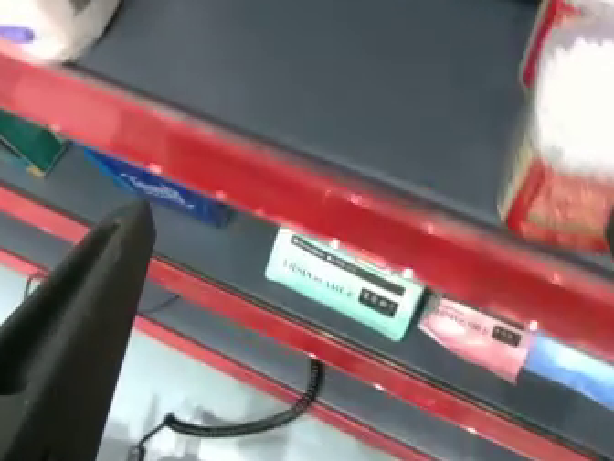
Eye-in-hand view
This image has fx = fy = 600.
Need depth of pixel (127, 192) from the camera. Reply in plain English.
I'd say 75.8 cm.
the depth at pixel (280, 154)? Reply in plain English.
Maybe 31.3 cm.
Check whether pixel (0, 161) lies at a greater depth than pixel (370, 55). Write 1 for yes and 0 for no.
1
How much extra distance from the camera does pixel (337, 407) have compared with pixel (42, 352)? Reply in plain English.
88.3 cm more distance.
